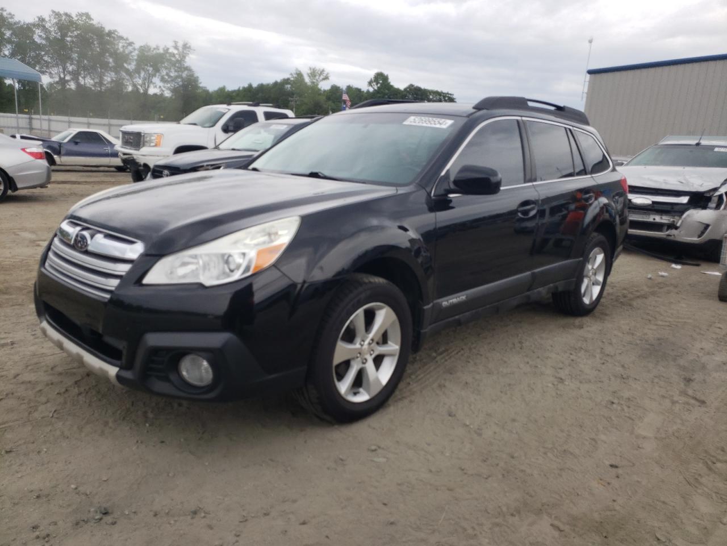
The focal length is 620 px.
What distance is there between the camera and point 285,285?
2814 millimetres

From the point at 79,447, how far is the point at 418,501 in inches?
63.7

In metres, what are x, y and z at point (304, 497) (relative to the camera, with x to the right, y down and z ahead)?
(-0.26, 0.97, 2.69)

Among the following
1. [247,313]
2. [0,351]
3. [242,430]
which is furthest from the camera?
[0,351]

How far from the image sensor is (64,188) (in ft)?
44.9

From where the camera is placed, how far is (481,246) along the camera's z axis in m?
3.99

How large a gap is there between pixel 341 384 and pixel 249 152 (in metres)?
6.79

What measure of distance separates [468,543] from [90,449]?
70.9 inches

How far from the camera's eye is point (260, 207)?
3.12 metres

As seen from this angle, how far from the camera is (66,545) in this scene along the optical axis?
2.32 meters

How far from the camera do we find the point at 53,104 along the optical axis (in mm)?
61562

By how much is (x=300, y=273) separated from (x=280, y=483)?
95cm

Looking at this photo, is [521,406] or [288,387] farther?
[521,406]

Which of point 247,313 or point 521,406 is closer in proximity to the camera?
point 247,313

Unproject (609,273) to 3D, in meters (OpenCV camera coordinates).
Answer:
(2.34, 0.01, 5.92)

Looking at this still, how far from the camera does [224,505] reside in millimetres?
2607

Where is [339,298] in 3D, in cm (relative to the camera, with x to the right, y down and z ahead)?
(-12, 12, 304)

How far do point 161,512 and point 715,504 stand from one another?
2.43 meters

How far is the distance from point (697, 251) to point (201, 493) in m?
8.57

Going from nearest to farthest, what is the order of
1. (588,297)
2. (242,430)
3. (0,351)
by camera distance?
(242,430)
(0,351)
(588,297)

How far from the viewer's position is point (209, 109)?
13.8m

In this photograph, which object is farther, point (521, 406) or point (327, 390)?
point (521, 406)

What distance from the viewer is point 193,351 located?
2707 mm
